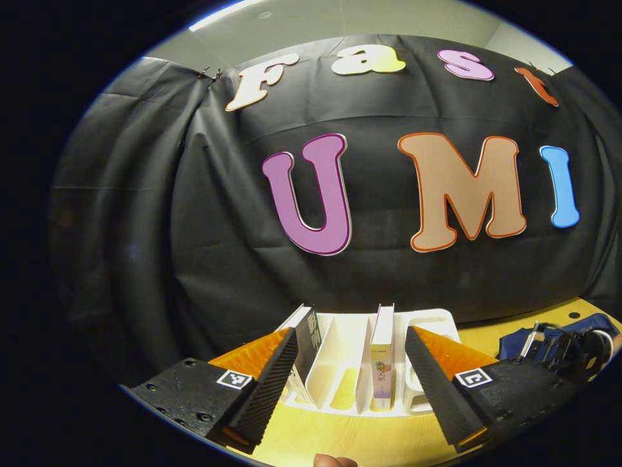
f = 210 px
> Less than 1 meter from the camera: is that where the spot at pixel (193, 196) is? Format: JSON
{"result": true}
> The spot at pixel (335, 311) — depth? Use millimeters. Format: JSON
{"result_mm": 575}
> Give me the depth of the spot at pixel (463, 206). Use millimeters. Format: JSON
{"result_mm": 358}
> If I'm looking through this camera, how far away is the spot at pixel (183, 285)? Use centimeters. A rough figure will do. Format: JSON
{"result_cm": 56}
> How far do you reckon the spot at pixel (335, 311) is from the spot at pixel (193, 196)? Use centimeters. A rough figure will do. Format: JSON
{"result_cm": 59}
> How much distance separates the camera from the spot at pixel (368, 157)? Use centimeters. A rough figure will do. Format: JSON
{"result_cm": 43}
